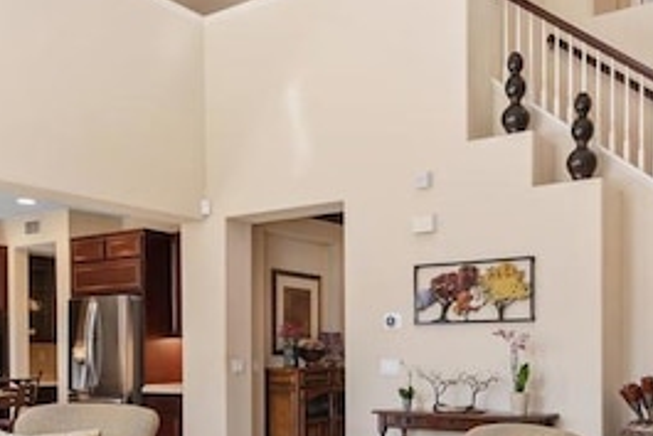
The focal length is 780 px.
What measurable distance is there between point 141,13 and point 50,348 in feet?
15.3

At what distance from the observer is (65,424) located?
4.22 meters

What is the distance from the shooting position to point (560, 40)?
5959 mm

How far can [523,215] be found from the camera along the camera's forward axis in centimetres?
528

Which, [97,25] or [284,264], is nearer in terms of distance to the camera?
[97,25]

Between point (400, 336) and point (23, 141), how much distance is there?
300 centimetres

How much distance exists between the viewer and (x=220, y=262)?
7.06 m

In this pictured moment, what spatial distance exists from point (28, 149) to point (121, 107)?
0.92 m

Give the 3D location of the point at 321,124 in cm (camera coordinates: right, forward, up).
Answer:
(0, 661, 74)

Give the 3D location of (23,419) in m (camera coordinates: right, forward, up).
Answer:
(-1.55, 4.25, -1.07)

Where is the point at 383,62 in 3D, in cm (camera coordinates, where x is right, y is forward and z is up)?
(47, 630, 119)

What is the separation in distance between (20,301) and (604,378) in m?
6.98

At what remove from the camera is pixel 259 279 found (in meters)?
7.85

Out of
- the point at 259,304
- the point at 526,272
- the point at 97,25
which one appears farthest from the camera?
the point at 259,304

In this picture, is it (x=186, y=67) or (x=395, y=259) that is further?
(x=186, y=67)

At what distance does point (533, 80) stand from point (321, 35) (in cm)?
182

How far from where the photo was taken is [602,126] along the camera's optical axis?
5.65 metres

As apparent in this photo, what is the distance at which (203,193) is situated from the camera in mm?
7243

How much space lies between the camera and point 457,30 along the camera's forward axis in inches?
233

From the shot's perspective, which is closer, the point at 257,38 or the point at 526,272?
the point at 526,272

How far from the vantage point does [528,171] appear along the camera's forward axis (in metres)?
5.30

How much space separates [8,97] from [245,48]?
2.05 meters

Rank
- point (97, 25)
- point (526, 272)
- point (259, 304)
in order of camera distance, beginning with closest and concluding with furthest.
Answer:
point (526, 272)
point (97, 25)
point (259, 304)
